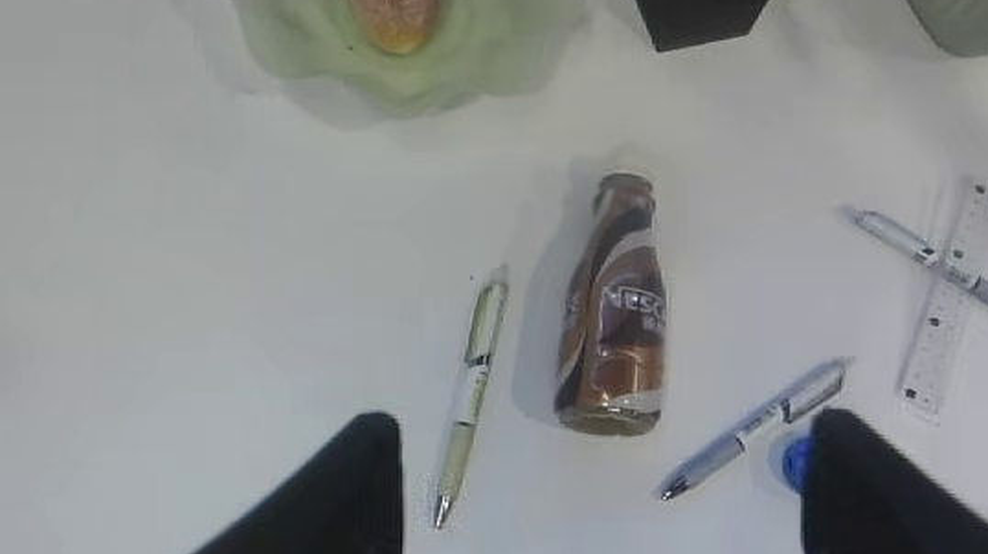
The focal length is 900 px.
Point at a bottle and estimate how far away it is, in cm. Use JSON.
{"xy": [614, 312], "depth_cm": 47.5}
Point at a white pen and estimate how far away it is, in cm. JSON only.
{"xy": [821, 382], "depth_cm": 53.5}
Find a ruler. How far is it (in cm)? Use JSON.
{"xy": [944, 314], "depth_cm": 57.2}
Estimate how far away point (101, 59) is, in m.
0.537
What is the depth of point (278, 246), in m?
0.512
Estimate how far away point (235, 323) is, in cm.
49.2
